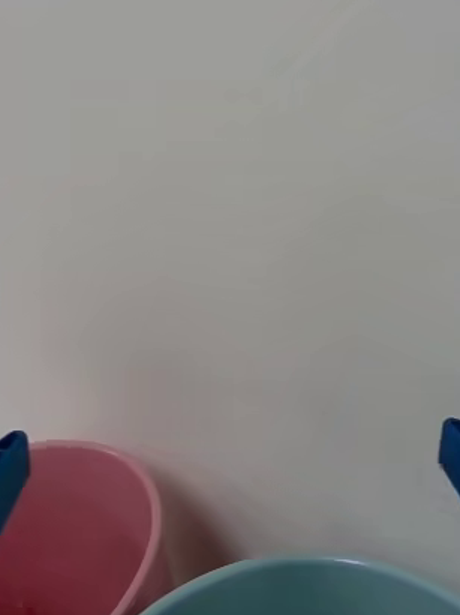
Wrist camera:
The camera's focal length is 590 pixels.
Find the depth of the spot at (322, 146). Reply in plain English.
=> The depth at the spot at (322, 146) is 193 millimetres.
Find the depth of the spot at (430, 95). Reply in plain English.
=> The depth at the spot at (430, 95) is 165 millimetres.
Find the depth of the spot at (15, 536). Reply in plain English.
=> The depth at the spot at (15, 536) is 358 millimetres.
Find the depth of the spot at (122, 327). Reply in plain English.
=> The depth at the spot at (122, 327) is 306 millimetres.
